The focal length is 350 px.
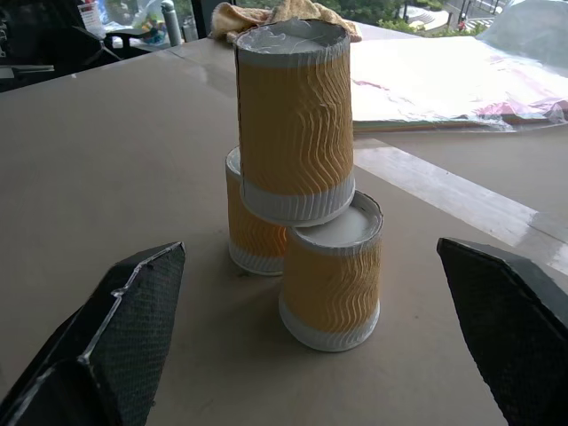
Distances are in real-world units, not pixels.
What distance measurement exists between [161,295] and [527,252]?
0.287 metres

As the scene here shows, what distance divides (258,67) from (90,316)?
120mm

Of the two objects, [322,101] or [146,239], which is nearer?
[322,101]

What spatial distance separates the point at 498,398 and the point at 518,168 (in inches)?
13.75

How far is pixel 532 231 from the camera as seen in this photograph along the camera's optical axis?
284 millimetres

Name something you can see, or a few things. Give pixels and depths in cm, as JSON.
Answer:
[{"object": "top cup", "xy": [294, 114], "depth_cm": 15.5}]

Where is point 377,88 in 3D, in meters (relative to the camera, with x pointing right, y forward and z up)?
(0.133, 0.472, 0.173)

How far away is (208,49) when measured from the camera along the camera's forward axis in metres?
0.676

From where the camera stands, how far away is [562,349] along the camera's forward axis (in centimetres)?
5.8

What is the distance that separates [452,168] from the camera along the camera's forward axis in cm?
35.7

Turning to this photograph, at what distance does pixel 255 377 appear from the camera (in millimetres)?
211

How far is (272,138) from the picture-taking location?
0.535 feet

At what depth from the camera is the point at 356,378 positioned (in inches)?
8.11

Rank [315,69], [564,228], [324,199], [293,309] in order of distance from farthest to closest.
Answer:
[564,228] > [293,309] > [324,199] > [315,69]

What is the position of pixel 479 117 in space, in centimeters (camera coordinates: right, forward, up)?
(23.9, 41.1, 11.7)

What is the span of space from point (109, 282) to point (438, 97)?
0.479 meters

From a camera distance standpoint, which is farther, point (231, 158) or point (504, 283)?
point (231, 158)

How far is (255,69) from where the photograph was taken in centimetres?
14.9
